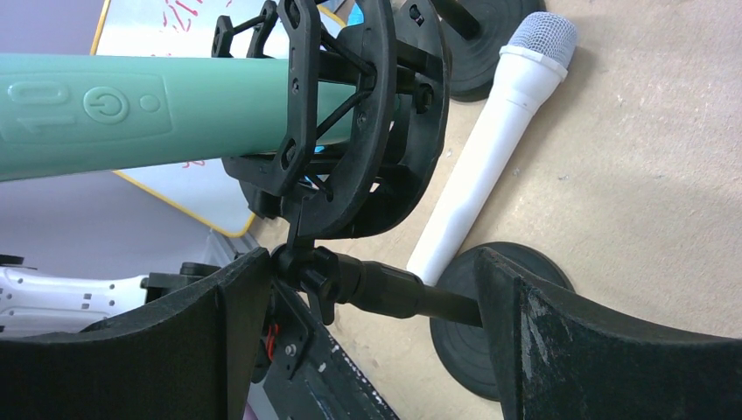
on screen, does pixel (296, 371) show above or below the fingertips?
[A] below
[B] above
[A] below

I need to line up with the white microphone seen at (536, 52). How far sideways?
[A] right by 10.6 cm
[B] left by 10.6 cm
[A] right by 10.6 cm

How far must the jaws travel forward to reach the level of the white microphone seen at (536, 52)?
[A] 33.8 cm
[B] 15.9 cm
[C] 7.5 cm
[B] 15.9 cm

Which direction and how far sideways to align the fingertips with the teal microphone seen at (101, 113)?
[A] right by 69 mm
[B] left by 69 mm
[B] left by 69 mm

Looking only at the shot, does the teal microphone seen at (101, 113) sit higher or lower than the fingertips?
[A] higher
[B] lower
[A] higher

